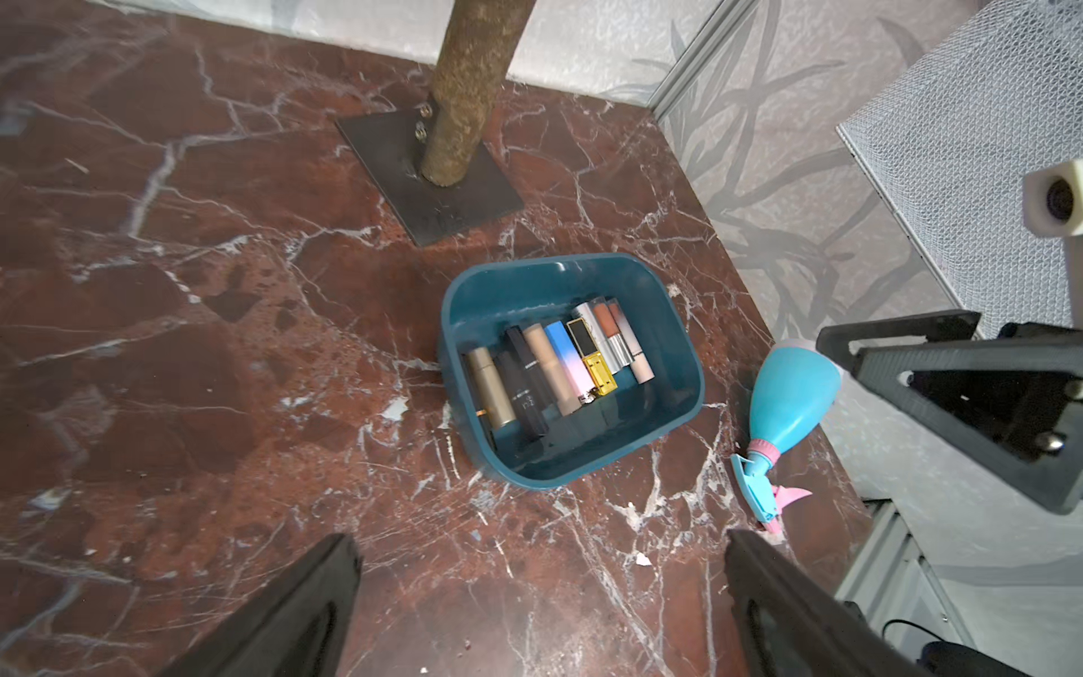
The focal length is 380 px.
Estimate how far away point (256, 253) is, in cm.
28.6
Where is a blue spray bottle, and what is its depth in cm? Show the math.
Position in the image: (798, 379)
Edges: (758, 519), (808, 341)
Apparent size = sqrt((808 - 758)^2 + (519 - 341)^2) = 185 px
Real size: about 20.9 cm
Distance = focal length * real size / apparent size = 380 * 20.9 / 185 = 42.9 cm
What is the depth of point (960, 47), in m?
0.394
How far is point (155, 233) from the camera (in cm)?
26.0
